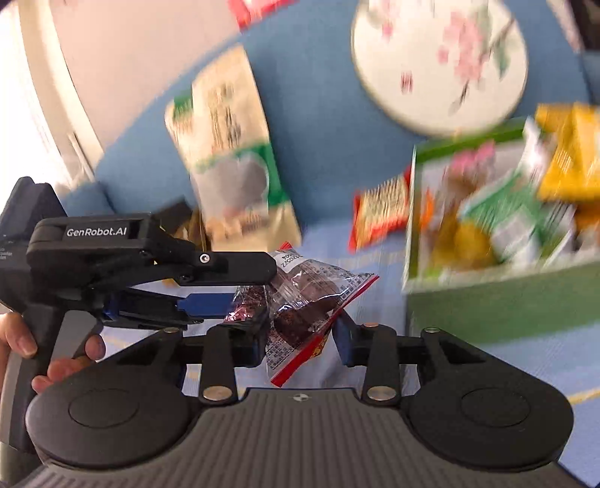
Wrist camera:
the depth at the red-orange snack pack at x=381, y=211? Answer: 29.2 centimetres.
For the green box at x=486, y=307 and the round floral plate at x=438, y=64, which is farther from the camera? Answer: The round floral plate.
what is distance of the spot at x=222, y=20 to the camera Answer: 37.6 centimetres.
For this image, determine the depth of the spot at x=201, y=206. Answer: 39.6 centimetres.
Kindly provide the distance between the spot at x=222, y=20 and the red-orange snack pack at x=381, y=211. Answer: 45.4 centimetres.
